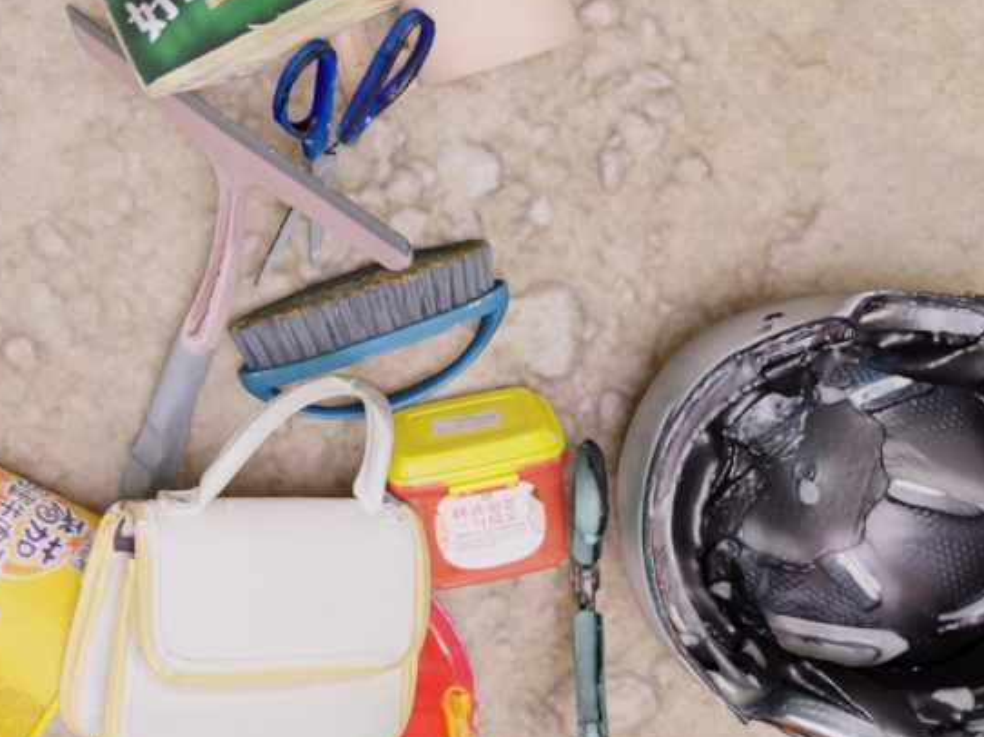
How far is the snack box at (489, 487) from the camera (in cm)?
84.3
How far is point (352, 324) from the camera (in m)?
0.816
